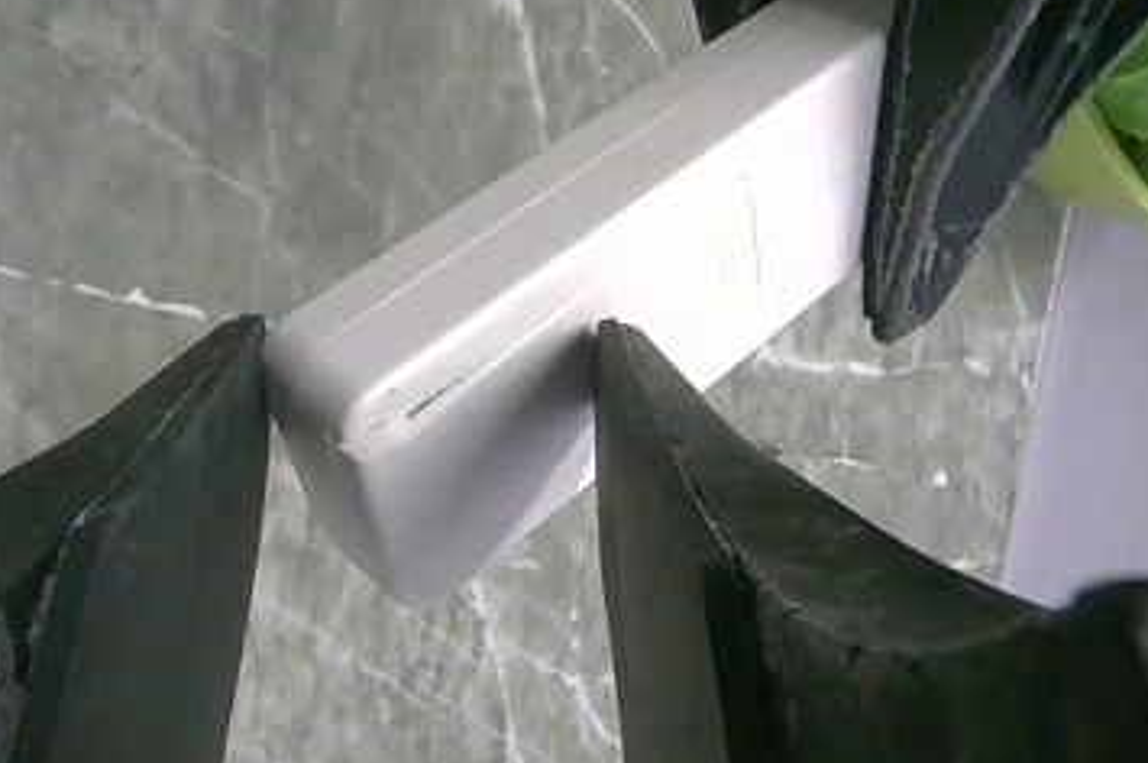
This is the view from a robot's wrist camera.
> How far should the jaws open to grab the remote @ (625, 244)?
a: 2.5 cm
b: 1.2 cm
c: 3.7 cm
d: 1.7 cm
c
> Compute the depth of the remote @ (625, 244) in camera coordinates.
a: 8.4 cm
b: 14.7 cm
b
